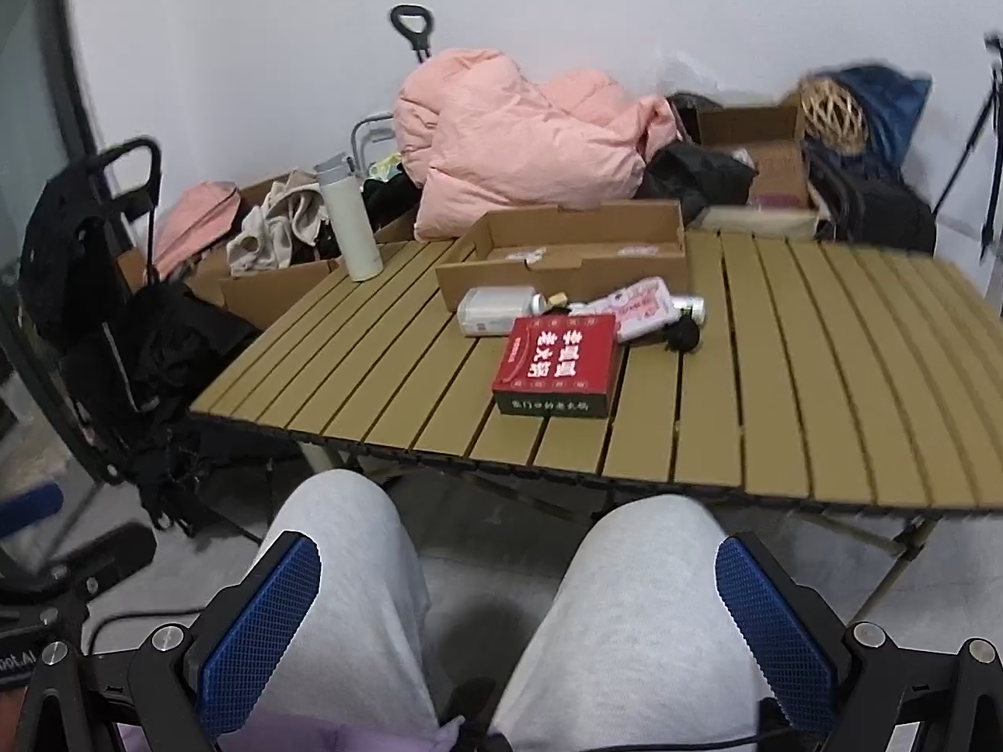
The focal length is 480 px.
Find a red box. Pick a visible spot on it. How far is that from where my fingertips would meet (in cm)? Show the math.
Where the fingertips would meet: at (523, 525), depth ~ 12.9 cm
Red box: at (555, 368), depth ~ 43.2 cm
Ahead = object depth - fingertip depth = 43.2 - 12.9 = 30.3 cm
Right of the fingertips ~ 3.1 cm
Down from the fingertips ~ -5.9 cm
Total distance = sqrt(ahead**2 + right**2 + down**2) = sqrt(30.3**2 + 3.1**2 + (-5.9)**2) = 31.0 cm
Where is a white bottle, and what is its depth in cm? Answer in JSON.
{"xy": [339, 186], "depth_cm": 66.8}
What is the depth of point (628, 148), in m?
0.728
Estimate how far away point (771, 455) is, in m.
0.351
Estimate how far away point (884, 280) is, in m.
0.523
